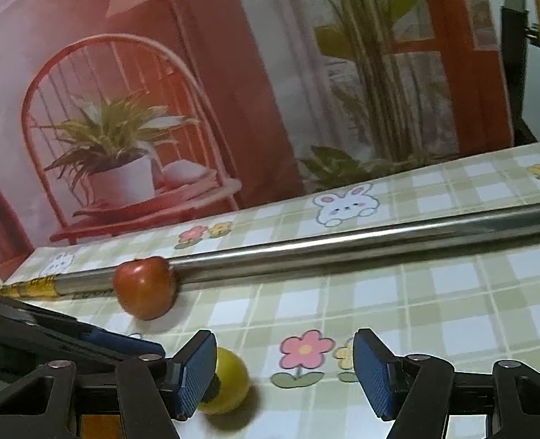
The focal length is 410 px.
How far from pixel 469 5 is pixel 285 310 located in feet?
1.811

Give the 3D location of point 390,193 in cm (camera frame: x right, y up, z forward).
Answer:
(13.6, 3.0, 45.7)

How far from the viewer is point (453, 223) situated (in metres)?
0.322

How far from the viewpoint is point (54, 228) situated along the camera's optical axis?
2.808ft

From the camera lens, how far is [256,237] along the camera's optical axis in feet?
1.552

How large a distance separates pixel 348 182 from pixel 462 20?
0.346 metres

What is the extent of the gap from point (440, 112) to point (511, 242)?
38.2 centimetres

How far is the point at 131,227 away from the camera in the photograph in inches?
32.56

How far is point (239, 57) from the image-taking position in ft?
2.105

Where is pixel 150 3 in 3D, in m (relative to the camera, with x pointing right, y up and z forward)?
(-0.199, 0.359, 0.603)

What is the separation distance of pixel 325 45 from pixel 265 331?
47.3 cm

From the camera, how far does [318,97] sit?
0.661 m

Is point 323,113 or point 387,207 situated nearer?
point 387,207

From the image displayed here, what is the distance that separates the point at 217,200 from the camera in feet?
2.553

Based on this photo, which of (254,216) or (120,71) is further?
(120,71)

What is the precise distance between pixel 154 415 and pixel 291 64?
63.9 centimetres

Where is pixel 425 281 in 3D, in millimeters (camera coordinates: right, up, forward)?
(123, -48, 312)

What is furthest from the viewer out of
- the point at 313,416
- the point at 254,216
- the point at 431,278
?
the point at 254,216

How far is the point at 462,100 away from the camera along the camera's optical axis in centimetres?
61.5

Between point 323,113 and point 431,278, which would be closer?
point 431,278

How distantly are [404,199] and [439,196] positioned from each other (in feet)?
0.128

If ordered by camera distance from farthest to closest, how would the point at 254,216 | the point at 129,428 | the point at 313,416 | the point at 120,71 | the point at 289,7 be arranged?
the point at 120,71
the point at 289,7
the point at 254,216
the point at 313,416
the point at 129,428

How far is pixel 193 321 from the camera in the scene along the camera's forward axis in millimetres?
372
